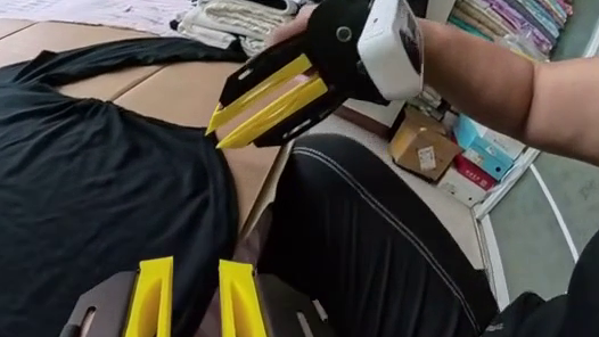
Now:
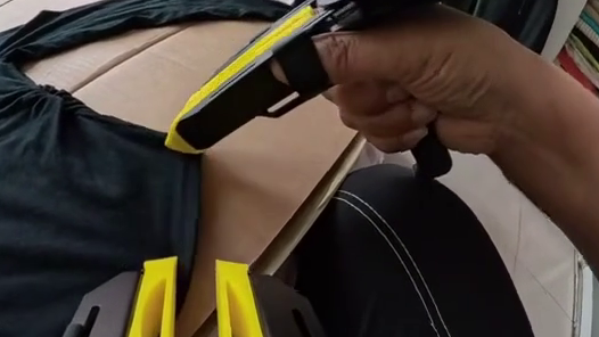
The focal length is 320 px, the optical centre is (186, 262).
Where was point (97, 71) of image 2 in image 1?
[115, 93]
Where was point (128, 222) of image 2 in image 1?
[192, 167]
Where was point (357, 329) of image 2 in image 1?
[325, 218]
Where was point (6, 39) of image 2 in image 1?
[19, 69]
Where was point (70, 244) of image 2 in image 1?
[160, 180]
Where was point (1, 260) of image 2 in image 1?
[112, 193]
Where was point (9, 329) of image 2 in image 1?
[137, 228]
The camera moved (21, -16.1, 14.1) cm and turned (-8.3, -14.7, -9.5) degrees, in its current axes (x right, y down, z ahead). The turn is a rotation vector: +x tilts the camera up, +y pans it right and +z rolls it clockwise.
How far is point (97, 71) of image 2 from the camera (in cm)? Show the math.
In image 1: (115, 93)
Lens distortion: too large to triangulate
Estimated depth ≈ 41.2 cm
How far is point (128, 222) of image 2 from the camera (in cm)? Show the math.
In image 1: (192, 167)
Lens distortion: small
Without the rotation = (192, 167) rotated by (8.3, 14.7, 9.5) degrees = (301, 118)
Parallax in x = 301 - 128 = 173 px
Pixels from centre = 301 - 186 = 115 px
Depth = (focal length × move right - pixels from centre × move ahead) / parallax = (320 × 21 - 115 × 14.1) / 173 = (6720 - 1621.5) / 173 = 5098.5 / 173 = 29.5 cm
